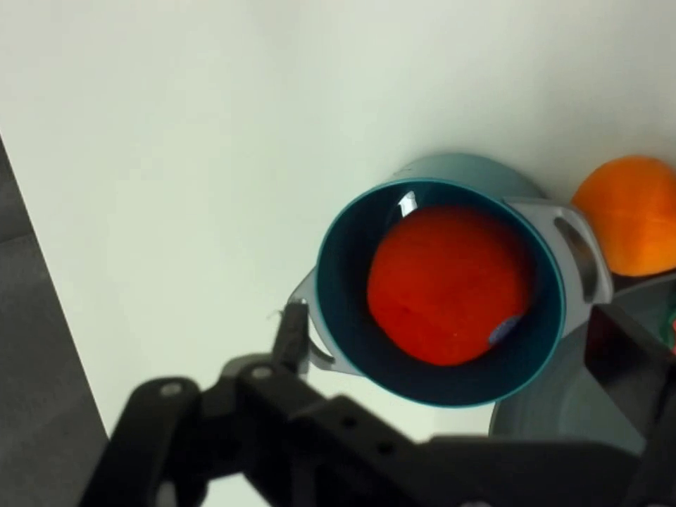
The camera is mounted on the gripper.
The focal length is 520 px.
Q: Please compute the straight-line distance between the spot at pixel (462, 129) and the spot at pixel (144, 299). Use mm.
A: Somewhere around 287 mm.
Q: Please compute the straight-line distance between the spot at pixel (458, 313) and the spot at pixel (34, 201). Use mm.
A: Somewhere around 370 mm.
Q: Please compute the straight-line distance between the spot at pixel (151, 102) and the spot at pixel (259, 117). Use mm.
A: Somewhere around 82 mm.
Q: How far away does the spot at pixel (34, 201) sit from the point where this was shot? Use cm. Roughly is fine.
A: Maybe 43 cm.
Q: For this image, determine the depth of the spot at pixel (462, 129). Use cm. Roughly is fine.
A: It's roughly 28 cm from the lens.
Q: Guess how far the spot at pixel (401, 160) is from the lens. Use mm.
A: 299 mm from the camera.
